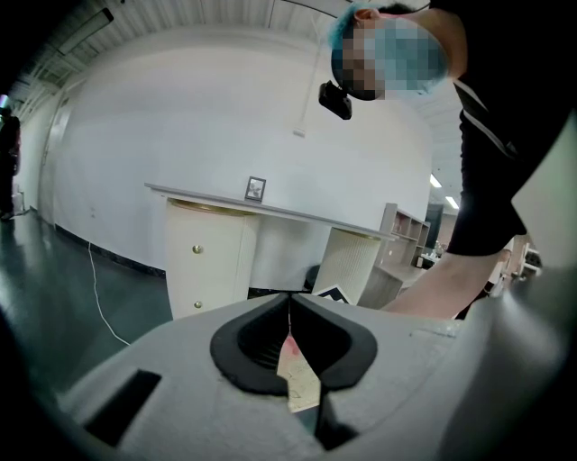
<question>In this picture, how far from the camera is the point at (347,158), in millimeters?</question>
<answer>989 mm</answer>
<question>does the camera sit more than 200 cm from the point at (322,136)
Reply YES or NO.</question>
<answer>NO</answer>
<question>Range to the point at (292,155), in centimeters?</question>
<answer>89.1 cm</answer>
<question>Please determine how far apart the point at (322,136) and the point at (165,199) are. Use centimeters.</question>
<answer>121.1 cm</answer>
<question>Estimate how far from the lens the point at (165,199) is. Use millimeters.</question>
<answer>718 mm</answer>
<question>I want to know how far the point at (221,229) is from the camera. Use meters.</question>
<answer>0.388 m</answer>
